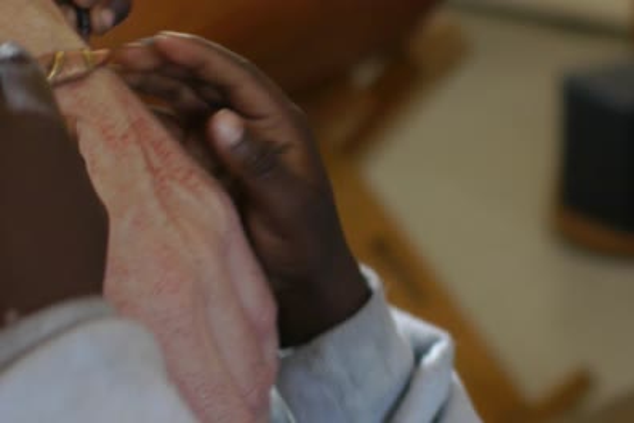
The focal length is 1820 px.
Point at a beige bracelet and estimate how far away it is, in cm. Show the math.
Position in the image: (72, 64)
Edges: (44, 69), (109, 56)
Apparent span = sqrt((109 - 44)^2 + (69 - 56)^2) = 66 px
True span: about 4.5 cm
Depth = focal length * true span / apparent span = 1820 * 4.5 / 66 = 124.1 cm
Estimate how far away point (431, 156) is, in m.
4.395
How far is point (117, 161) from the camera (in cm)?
123.5
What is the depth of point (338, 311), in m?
1.405
